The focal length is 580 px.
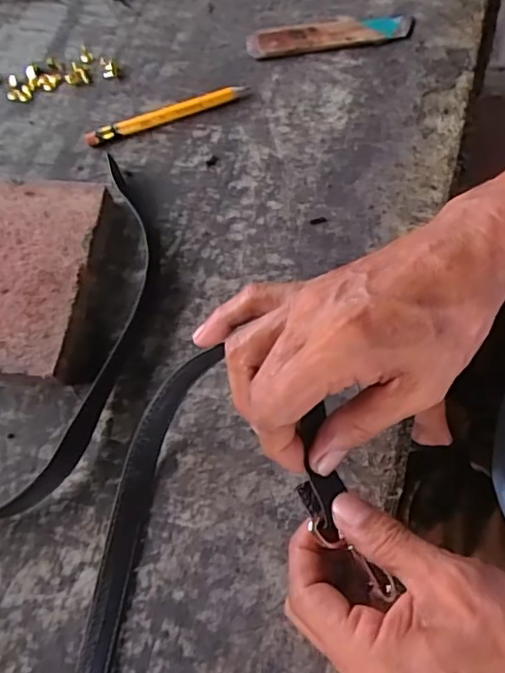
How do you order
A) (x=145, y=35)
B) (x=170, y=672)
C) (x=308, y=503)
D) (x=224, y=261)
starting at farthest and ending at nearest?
1. (x=145, y=35)
2. (x=224, y=261)
3. (x=170, y=672)
4. (x=308, y=503)

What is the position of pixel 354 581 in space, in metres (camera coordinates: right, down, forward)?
(0.049, 0.116, 0.271)

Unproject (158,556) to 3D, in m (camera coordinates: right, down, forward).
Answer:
(-0.051, 0.122, 0.328)

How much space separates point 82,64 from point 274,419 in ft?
1.250

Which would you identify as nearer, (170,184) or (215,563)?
(215,563)

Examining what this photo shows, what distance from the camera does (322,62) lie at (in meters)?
0.455

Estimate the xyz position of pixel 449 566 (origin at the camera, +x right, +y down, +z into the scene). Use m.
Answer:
(0.077, 0.090, 0.220)

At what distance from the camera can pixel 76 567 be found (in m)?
0.333

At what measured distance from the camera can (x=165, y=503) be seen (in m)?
0.339

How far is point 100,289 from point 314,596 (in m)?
0.247

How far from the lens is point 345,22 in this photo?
46.4 cm

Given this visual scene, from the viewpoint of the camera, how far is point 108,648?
1.028ft

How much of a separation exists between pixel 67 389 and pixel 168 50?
0.949 ft

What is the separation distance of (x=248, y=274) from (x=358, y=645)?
0.241 metres

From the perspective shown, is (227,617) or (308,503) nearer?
(308,503)

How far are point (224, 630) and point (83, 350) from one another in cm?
18.8

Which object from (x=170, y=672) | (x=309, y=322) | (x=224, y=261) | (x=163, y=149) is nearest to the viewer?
(x=309, y=322)

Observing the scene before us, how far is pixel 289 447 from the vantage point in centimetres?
24.9

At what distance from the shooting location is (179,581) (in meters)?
0.322

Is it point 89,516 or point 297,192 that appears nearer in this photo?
point 89,516

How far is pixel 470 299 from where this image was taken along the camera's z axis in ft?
0.740

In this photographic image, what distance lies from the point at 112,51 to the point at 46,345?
27.1 centimetres

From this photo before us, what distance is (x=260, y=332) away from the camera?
10.41 inches
